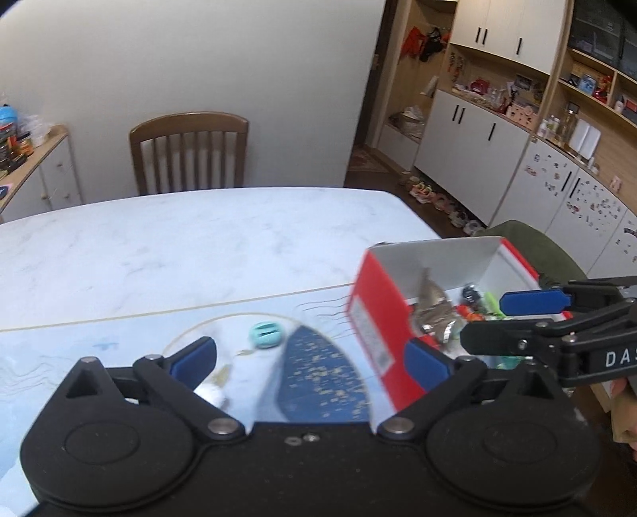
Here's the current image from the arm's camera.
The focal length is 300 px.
range to the green jacket at <534, 247> = 663 millimetres
the blurred white scrap at <211, 394> z-depth = 253 millimetres
camera depth of the surface at <95, 315> = 310 millimetres
range offset the surface at <87, 175> behind the light-blue mat at <323, 374> = 607 millimetres
depth reading for the surface at <416, 52> = 2241 millimetres
the surface at <81, 406> depth estimate = 53 millimetres
